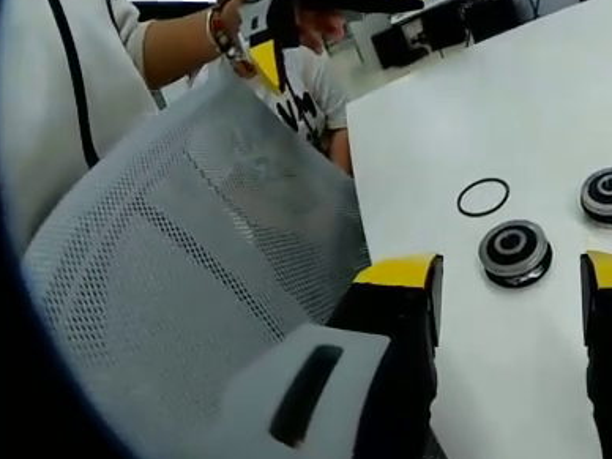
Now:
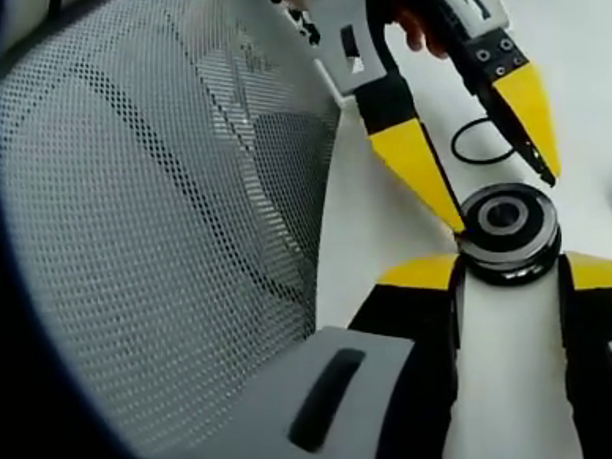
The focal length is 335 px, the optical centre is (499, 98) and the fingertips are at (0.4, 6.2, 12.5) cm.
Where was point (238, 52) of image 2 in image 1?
[252, 165]
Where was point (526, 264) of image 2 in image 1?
[530, 269]
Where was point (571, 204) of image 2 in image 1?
[551, 225]
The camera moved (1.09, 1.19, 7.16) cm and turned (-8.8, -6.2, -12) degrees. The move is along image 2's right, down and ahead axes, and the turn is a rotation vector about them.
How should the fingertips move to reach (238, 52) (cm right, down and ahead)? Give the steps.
In image 1: (252, 165)
Lens distortion: too large to triangulate
Depth by eye ≈ 18.7 cm
Right of the camera ≈ -19.0 cm
Down from the camera ≈ -3.3 cm
Offset = (right, down, depth) - fingertips = (-19.0, -3.3, 18.7) - (0.4, 6.2, 12.5) = (-19.4, -9.5, 6.2) cm
Is that point where the fingertips would close? no
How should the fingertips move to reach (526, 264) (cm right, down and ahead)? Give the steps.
In image 1: (530, 269)
Lens distortion: too large to triangulate
Depth by eye ≈ 11.0 cm
Right of the camera ≈ 1.0 cm
Down from the camera ≈ 6.0 cm
Offset = (right, down, depth) - fingertips = (1.0, 6.0, 11.0) - (0.4, 6.2, 12.5) = (0.6, -0.2, -1.5) cm
Is that point where the fingertips would close? yes
